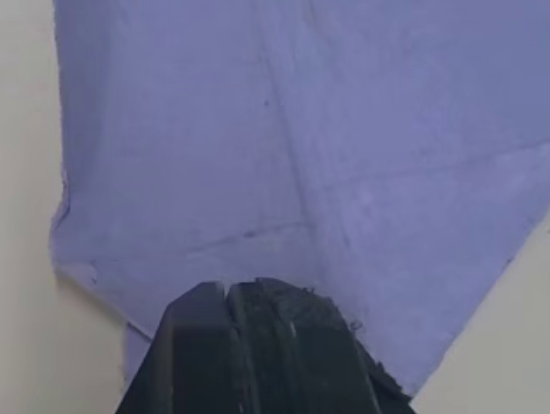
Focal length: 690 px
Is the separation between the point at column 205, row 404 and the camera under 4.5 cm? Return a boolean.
false

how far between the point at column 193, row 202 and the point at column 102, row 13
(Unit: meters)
0.042

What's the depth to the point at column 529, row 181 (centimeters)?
10.9

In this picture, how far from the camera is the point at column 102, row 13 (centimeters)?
12.3

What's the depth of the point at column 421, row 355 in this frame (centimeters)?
9.8

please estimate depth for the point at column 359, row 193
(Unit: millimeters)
110

